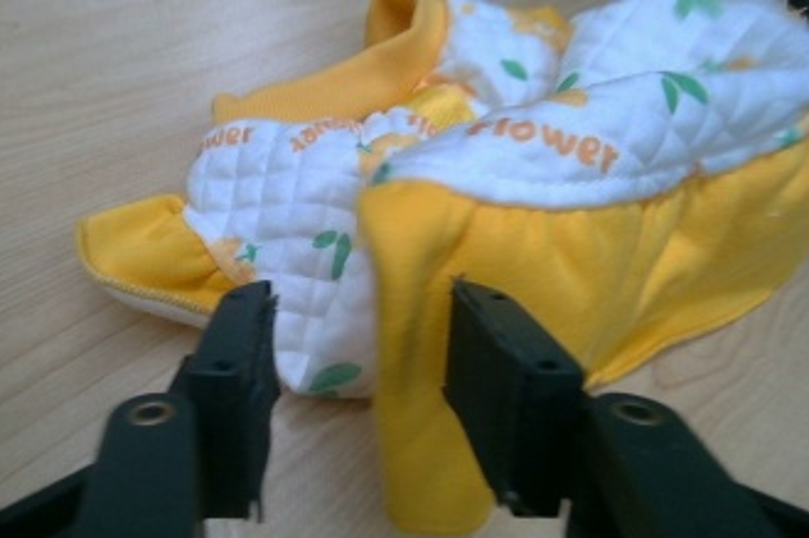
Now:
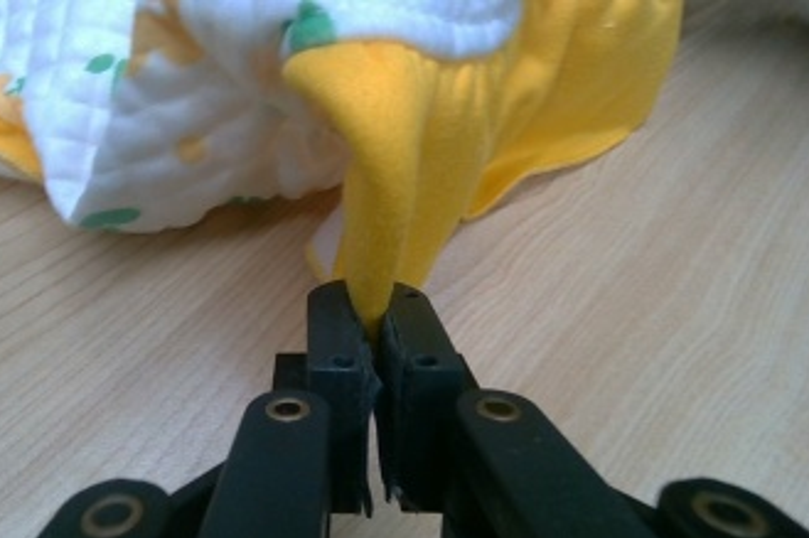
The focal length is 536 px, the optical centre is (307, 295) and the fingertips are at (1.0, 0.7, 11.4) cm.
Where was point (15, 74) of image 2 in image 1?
[245, 240]
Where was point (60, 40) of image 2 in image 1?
[289, 212]
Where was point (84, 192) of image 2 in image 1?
[310, 362]
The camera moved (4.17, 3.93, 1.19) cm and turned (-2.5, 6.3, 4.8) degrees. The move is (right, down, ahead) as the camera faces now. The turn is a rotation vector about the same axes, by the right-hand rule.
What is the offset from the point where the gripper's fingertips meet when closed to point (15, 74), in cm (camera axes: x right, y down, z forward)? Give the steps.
In image 1: (245, 240)
Lens distortion: small
Corrected for the turn = (245, 240) rotated by (2.5, -6.3, -4.8) degrees = (178, 223)
Disparity in x = 178 − 15 = 163 px
Pixels from centre = 178 − 307 = -129 px
Depth = (focal length × move right − pixels from centre × move ahead) / disparity = (536 × 4.17 − (-129) × 1.19) / 163 = (2235.12 − (-153.51)) / 163 = 2388.63 / 163 = 14.7 cm
Right of the camera = (x − centre x) × depth / focal length = (15 − 307) × 14.7 / 536 = -8.0 cm
Down from the camera = (y − centre y) × depth / focal length = (74 − 295) × 14.7 / 536 = -6.1 cm
From the fingertips = (right, down, depth) − fingertips = (-8.0, -6.1, 14.7) − (1.0, 0.7, 11.4) = (-9.0, -6.8, 3.3) cm
Between the fingers? no
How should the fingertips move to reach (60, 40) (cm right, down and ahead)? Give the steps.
In image 1: (289, 212)
Lens distortion: small
Corrected for the turn = (289, 212) rotated by (2.5, -6.3, -4.8) degrees = (221, 191)
Disparity in x = 221 − 60 = 161 px
Pixels from centre = 221 − 307 = -86 px
Depth = (focal length × move right − pixels from centre × move ahead) / disparity = (536 × 4.17 − (-86) × 1.19) / 161 = (2235.12 − (-102.34)) / 161 = 2337.46 / 161 = 14.5 cm
Right of the camera ≈ -6.8 cm
Down from the camera ≈ -7.0 cm
From the fingertips = (right, down, depth) − fingertips = (-6.8, -7.0, 14.5) − (1.0, 0.7, 11.4) = (-7.8, -7.7, 3.1) cm
Between the fingers? no
